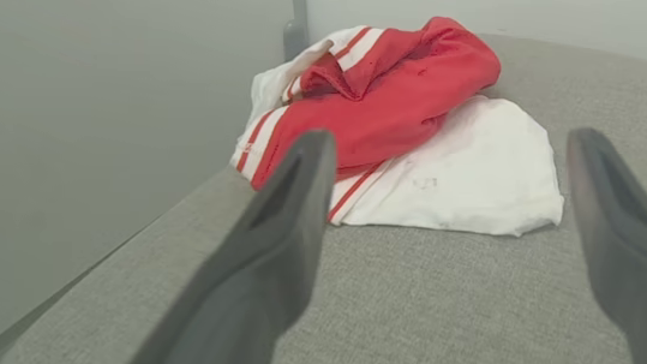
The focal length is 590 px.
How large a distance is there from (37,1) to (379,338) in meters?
0.524

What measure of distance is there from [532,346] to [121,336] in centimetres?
19.5

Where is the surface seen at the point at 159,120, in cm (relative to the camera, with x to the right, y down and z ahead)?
(-20.1, -8.0, 80.1)

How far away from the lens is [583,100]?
419mm

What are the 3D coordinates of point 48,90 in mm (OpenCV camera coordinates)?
(-277, -97, 673)

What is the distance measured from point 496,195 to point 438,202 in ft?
0.107

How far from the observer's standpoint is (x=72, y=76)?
2.255ft

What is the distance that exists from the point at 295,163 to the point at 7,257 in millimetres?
689

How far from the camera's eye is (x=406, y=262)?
1.013 ft

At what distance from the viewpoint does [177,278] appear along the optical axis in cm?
33.9

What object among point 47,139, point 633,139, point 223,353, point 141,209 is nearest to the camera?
point 223,353

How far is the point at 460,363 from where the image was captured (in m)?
0.259

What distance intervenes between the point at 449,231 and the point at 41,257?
55.8 cm

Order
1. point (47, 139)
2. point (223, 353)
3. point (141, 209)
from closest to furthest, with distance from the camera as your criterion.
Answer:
point (223, 353)
point (47, 139)
point (141, 209)

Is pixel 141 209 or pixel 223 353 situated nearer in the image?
pixel 223 353

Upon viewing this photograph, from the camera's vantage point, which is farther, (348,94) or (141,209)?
(141,209)

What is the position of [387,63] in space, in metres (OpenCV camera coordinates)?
(0.040, -0.078, 0.382)

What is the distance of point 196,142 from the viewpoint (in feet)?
2.832

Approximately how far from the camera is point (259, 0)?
0.864 m

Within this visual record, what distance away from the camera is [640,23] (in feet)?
2.079

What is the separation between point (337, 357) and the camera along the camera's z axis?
0.908ft

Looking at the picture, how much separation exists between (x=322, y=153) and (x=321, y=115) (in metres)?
0.263

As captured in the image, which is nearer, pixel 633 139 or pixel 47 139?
pixel 633 139
